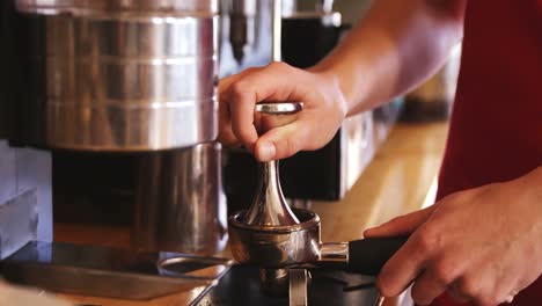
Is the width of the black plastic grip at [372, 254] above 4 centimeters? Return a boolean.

False

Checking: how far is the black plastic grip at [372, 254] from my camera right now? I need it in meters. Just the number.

1.088

